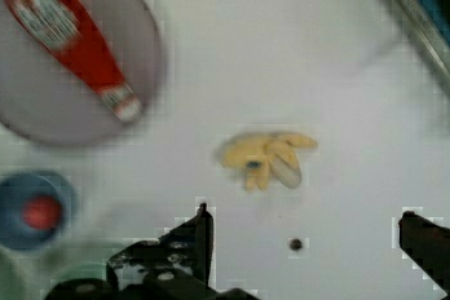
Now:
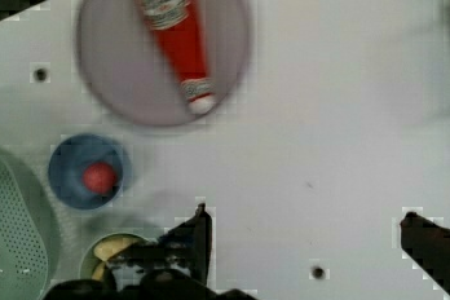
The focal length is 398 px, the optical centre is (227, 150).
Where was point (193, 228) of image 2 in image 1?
on the gripper
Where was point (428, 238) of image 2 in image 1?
on the gripper
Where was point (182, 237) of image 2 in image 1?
on the gripper
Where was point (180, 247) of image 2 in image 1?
on the gripper
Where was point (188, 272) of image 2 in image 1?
on the gripper
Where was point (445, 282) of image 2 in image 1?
on the gripper
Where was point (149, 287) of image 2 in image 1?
on the gripper
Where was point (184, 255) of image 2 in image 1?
on the gripper
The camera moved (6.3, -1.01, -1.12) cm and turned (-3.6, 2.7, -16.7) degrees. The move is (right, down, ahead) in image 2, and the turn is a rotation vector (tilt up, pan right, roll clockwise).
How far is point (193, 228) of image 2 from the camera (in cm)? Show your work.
In image 1: it moves with the camera, so can't triangulate
Estimated depth ~ 13.5 cm
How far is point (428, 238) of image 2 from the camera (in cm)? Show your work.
In image 1: it moves with the camera, so can't triangulate
Estimated depth ~ 15.0 cm
